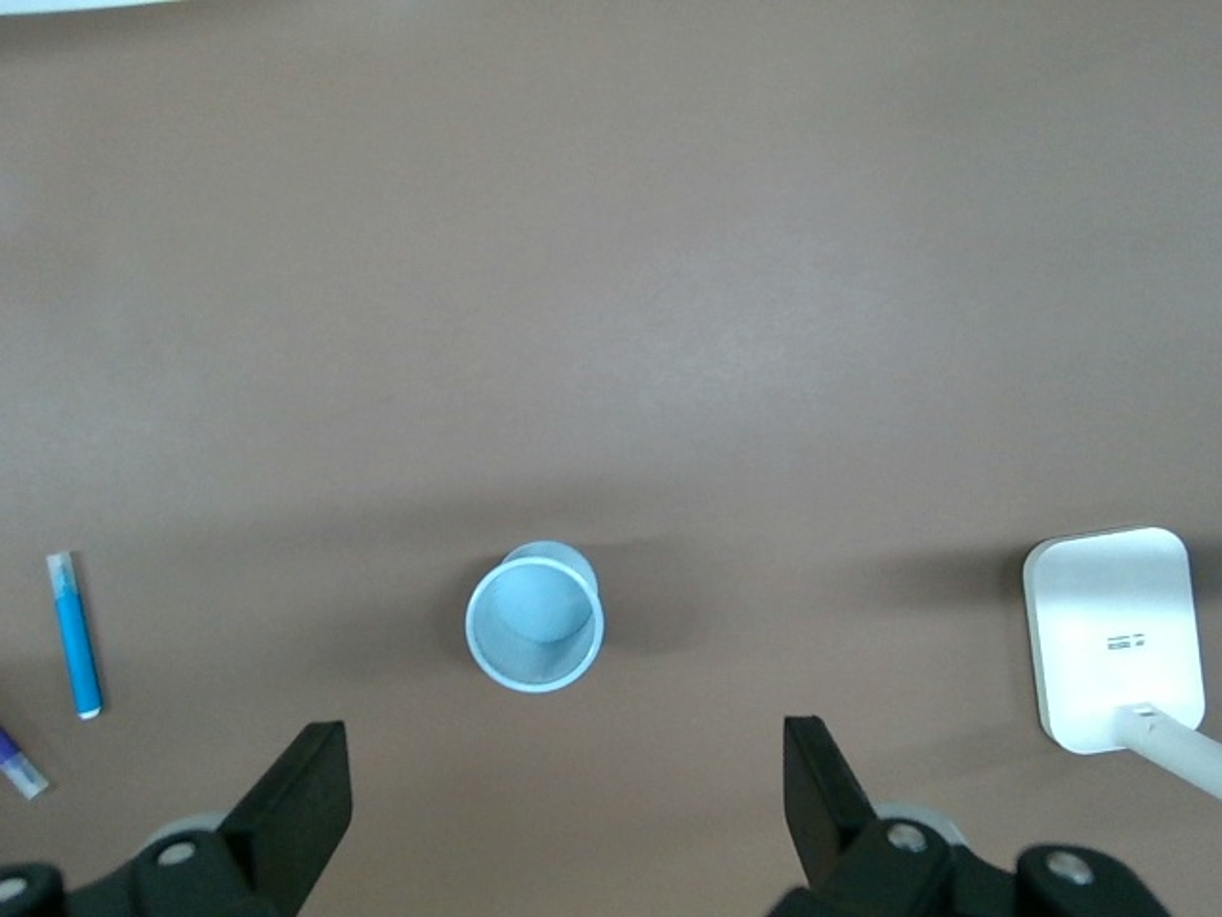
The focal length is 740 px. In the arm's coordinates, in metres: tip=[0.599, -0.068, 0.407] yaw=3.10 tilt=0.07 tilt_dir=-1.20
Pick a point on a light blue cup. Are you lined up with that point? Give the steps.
Light blue cup: pixel (537, 610)
Spot straight below the gripper: (611, 511)
Gap right in the image ≈ -0.058 m
Gap up in the image ≈ -0.075 m
Image right, in the arm's axes = (cos(yaw), sin(yaw)) = (cos(3.10), sin(3.10)) = (-0.999, 0.042)
Image up, in the arm's axes = (-sin(yaw), cos(yaw)) = (-0.042, -0.999)
Move = gap right × image right + gap up × image up = -0.058 × (-0.999, 0.042) + (-0.075) × (-0.042, -0.999) = (0.061, 0.072) m
Goal = tip + move = (0.599, -0.068) + (0.061, 0.072) = (0.660, 0.004) m
Length of the move = √(0.061² + 0.072²) = 0.094 m
Lined up (within 0.02 m)? 0.094 ≥ 0.02, so no
